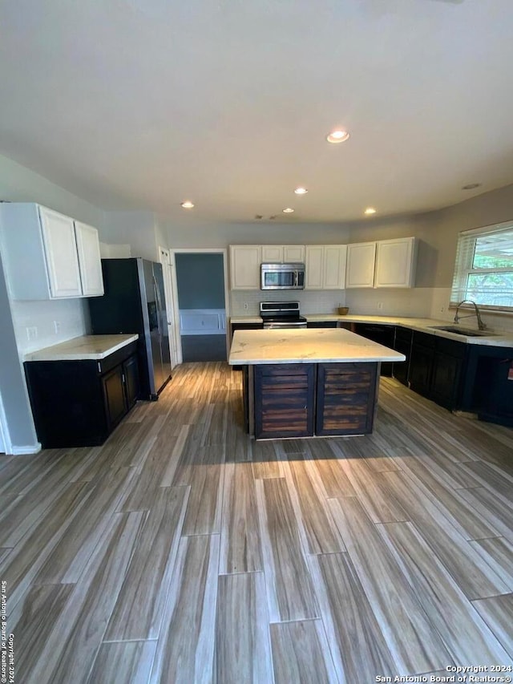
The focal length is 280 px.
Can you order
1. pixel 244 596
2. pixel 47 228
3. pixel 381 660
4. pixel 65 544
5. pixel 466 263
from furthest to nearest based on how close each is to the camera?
1. pixel 466 263
2. pixel 47 228
3. pixel 65 544
4. pixel 244 596
5. pixel 381 660

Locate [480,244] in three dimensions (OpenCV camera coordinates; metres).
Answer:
(2.93, -1.27, 3.63)

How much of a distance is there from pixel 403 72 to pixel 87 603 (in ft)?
10.2

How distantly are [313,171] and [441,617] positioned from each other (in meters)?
3.27

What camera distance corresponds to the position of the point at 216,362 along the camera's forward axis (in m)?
5.73

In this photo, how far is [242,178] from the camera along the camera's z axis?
2.86 metres

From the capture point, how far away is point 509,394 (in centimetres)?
289

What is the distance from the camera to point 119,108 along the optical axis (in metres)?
1.69

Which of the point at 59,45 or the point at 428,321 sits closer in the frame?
the point at 59,45

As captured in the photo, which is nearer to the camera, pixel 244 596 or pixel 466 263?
pixel 244 596

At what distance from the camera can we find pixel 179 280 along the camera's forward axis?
8.68 meters

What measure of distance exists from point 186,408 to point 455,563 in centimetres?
283

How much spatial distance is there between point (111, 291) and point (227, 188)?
189 cm

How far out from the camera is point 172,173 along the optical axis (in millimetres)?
2711

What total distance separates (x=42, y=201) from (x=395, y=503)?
13.6 feet

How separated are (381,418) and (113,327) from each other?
3461mm

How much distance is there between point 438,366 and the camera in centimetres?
347

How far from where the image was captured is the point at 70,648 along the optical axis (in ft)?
3.88

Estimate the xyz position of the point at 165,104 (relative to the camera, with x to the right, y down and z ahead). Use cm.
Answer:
(-55, -142, 167)

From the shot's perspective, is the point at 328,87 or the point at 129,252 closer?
the point at 328,87

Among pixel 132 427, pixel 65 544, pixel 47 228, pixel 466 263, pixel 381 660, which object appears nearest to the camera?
pixel 381 660

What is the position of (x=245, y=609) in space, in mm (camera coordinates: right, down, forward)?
(-51, 1268, 1320)

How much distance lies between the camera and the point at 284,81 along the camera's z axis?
4.89 feet
